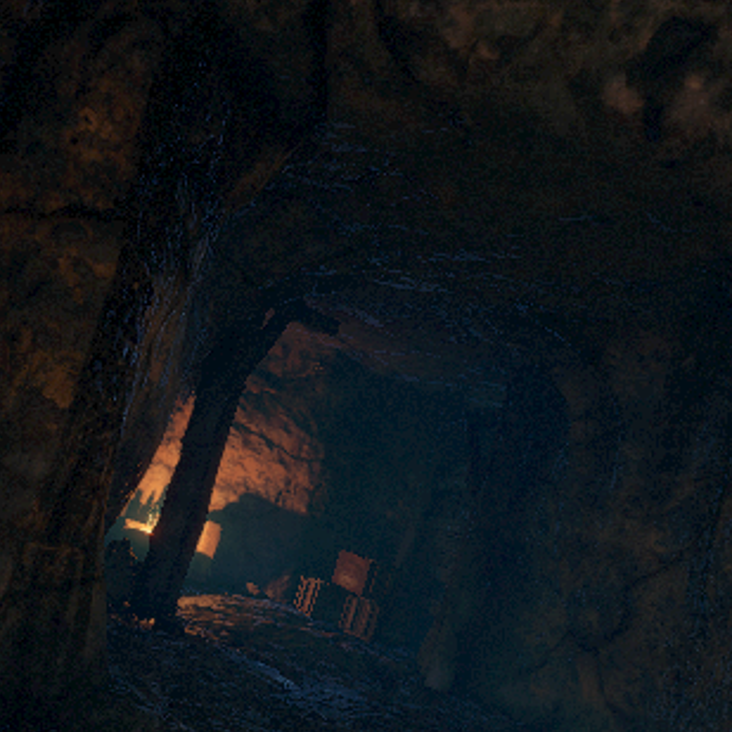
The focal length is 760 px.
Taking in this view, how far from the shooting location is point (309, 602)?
1246 cm

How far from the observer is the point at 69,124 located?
437 cm

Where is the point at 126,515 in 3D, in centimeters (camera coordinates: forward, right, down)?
(1343, -447, 278)

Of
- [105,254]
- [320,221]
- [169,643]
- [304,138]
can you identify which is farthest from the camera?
[320,221]

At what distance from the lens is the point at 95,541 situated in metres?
4.75

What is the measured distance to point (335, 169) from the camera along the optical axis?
260 inches

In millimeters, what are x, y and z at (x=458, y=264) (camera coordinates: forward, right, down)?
(7890, 817, -940)

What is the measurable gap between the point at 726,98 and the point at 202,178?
3.23 m

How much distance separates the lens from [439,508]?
1431 cm

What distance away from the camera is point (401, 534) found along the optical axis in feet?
46.5

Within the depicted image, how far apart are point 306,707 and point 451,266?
4465 mm

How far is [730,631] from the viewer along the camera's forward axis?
21.6ft

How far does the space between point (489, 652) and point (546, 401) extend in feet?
11.6

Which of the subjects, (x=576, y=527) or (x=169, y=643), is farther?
(x=576, y=527)

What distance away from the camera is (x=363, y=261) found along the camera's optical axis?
826 centimetres

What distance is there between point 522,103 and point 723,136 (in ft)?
3.92

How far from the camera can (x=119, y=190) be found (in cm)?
449

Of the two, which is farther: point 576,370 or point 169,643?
point 576,370

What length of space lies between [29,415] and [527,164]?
3.84m

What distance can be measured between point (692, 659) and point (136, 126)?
6.30 m

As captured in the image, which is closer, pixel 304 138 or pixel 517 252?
pixel 304 138

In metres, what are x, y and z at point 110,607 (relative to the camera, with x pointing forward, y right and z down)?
(7.97, -2.89, 2.74)

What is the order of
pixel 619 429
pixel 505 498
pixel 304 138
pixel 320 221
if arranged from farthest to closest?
pixel 505 498, pixel 619 429, pixel 320 221, pixel 304 138
